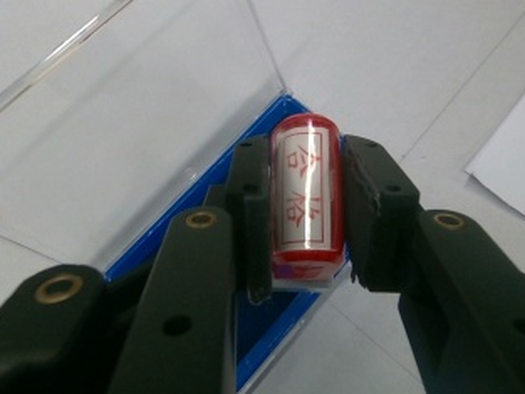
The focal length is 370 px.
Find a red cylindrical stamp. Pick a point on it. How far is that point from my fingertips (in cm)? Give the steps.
Where the fingertips would meet: at (296, 185), depth ≈ 10.8 cm
Red cylindrical stamp: at (306, 166), depth ≈ 10.4 cm
Forward = object depth − fingertip depth = 10.4 − 10.8 = -0.4 cm
Right of the fingertips ≈ 0.3 cm
Down from the fingertips ≈ -0.5 cm
Straight-line distance = √(forward² + right² + down²) = √((-0.4)² + 0.3² + (-0.5)²) = 0.7 cm
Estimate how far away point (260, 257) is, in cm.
8.8
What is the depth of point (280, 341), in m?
0.16
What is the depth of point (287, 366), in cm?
17.4
